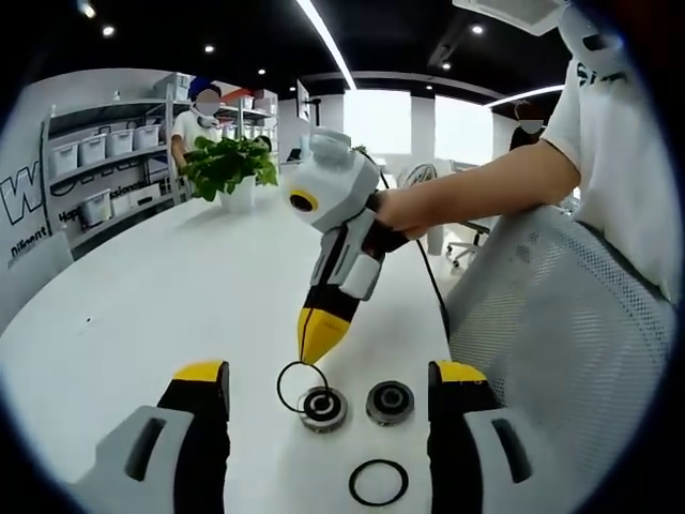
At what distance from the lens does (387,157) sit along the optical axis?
5.129 m

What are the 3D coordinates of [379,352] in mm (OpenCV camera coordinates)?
(46, 103, 237)

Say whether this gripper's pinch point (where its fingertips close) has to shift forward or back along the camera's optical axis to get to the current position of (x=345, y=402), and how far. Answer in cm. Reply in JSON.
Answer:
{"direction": "forward", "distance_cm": 5.2}

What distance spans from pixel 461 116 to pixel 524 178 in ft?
20.695

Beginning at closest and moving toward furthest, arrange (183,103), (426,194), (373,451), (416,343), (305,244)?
(373,451)
(426,194)
(416,343)
(305,244)
(183,103)

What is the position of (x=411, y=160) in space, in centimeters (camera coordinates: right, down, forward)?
(183.7, -252.1, 507.8)

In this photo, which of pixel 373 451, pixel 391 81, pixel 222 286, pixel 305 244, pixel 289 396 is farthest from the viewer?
pixel 391 81

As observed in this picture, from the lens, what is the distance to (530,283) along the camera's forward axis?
17.8 centimetres

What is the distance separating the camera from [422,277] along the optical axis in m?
0.373

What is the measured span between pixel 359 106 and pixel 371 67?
3.991ft

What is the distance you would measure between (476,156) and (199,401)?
21.714 feet

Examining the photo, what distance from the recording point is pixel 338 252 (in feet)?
0.690

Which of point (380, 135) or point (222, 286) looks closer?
point (222, 286)

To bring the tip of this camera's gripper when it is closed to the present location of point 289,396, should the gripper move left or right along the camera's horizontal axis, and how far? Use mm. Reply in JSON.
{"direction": "left", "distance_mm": 50}

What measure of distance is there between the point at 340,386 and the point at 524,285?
22.3 centimetres

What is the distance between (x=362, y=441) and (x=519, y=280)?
0.230 meters

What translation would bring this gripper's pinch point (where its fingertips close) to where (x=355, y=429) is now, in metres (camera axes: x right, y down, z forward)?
(0.012, 0.088, 0.041)

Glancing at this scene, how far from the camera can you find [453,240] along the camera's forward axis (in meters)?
2.683

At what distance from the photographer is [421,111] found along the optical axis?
4.527 m

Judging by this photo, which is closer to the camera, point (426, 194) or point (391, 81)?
point (426, 194)

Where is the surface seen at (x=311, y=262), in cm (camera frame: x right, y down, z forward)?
(-4.8, 0.4, 42.1)

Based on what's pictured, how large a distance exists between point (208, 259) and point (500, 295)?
523mm

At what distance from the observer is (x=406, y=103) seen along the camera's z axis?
4482 mm

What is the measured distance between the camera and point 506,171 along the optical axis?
190 mm

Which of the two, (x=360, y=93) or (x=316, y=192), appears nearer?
(x=316, y=192)

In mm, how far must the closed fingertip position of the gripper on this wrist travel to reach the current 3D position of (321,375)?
105

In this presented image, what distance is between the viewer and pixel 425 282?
0.361m
